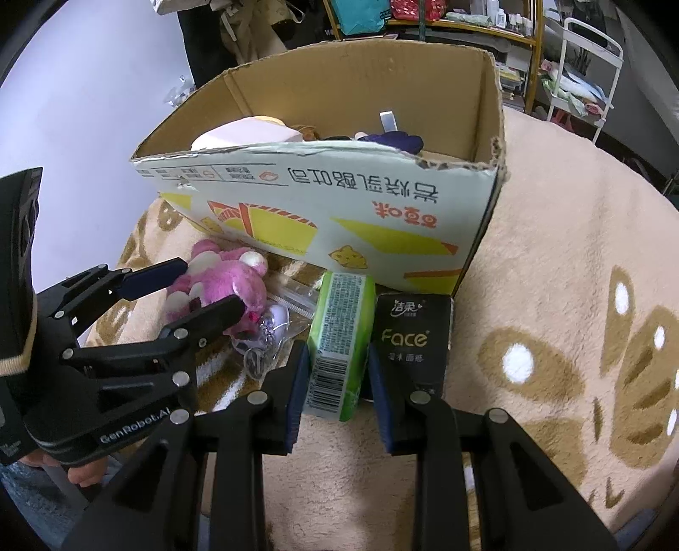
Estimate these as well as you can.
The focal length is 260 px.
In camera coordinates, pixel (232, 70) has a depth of 18.4 centimeters.
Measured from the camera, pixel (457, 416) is 6.9 centimeters away.
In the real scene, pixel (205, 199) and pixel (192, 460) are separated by 15.2 centimeters, point to point.
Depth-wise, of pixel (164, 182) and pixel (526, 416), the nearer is pixel (526, 416).
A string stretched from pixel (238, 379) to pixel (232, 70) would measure 28.9 centimeters.
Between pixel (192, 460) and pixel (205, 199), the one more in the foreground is pixel (192, 460).
